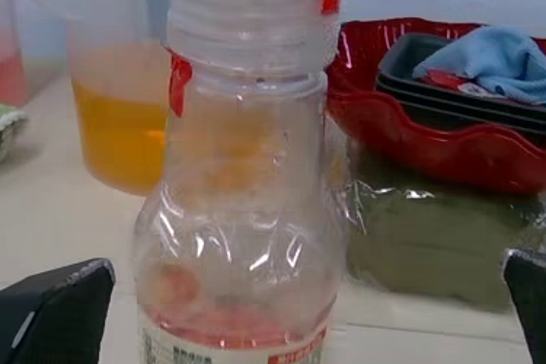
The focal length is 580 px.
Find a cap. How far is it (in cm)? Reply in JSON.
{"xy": [248, 12], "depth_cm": 11.9}
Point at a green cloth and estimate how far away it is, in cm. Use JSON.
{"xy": [425, 238], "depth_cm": 31.9}
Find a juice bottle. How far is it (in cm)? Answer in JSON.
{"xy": [239, 248], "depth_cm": 14.8}
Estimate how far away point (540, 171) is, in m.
0.28
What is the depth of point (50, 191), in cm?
41.2
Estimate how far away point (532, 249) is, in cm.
31.3
